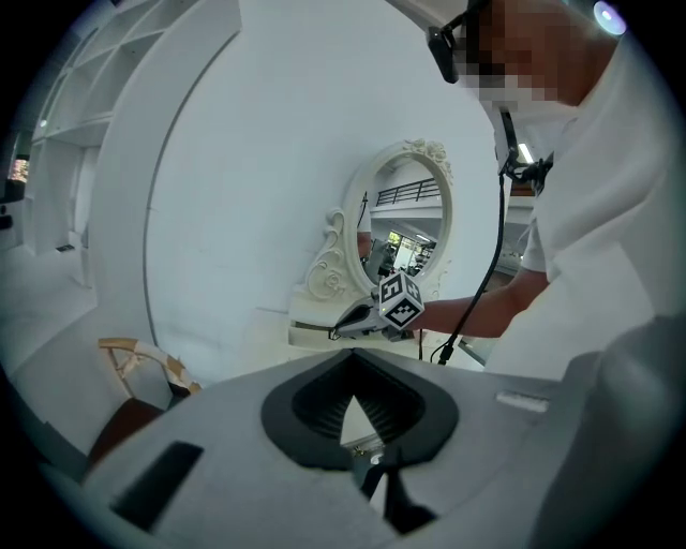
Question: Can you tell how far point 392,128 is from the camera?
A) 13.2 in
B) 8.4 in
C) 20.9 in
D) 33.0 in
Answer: C

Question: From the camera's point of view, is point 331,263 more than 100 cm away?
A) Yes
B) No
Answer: B

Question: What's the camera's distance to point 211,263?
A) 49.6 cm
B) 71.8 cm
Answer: A

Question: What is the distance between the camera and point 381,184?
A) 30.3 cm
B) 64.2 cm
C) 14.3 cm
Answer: B

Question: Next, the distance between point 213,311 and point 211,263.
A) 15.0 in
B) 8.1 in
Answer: B

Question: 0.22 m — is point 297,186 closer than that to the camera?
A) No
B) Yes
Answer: A

